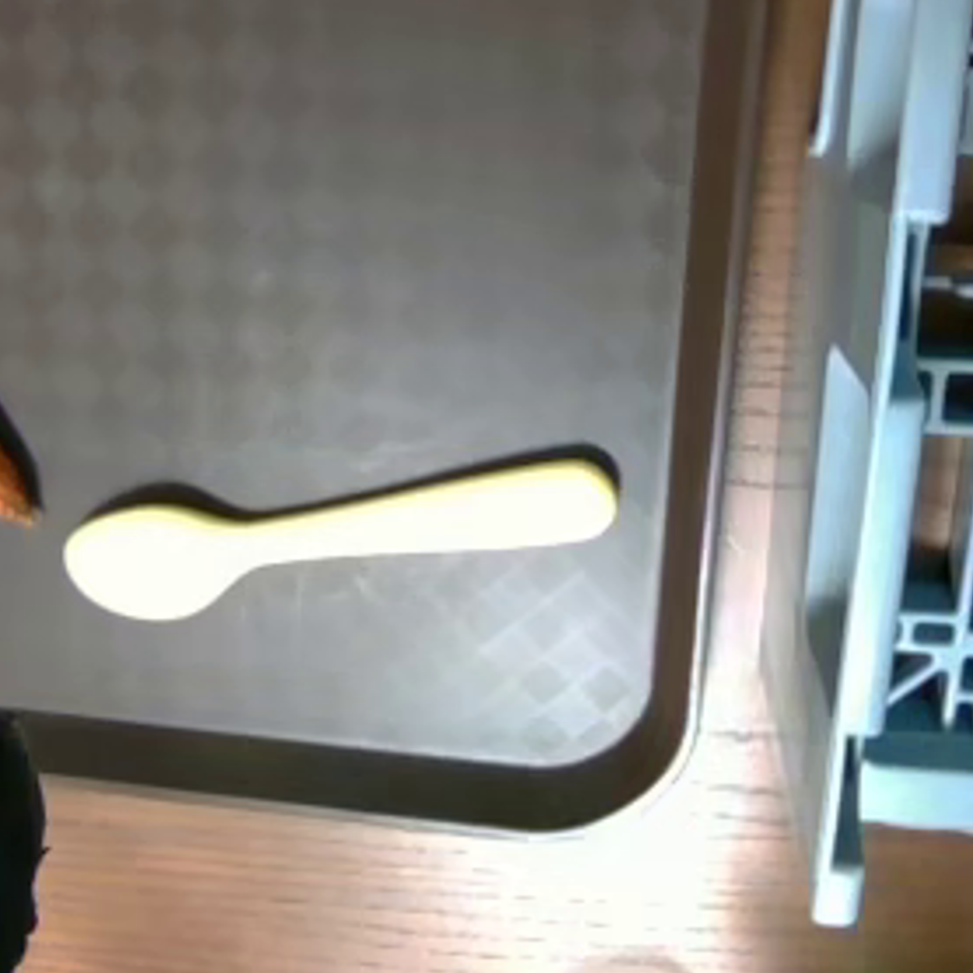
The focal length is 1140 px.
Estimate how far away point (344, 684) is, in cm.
33.3
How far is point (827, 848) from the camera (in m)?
0.216
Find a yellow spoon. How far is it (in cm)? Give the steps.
Location: (152, 554)
Edges: (73, 571), (615, 512)
Size in pixels = √((615 - 73)² + (571 - 512)²) = 545 px
Physical size ≈ 15.8 cm
Depth = focal length · physical size / size in pixels = 1140 · 15.8 / 545 = 33.0 cm
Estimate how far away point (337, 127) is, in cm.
28.3
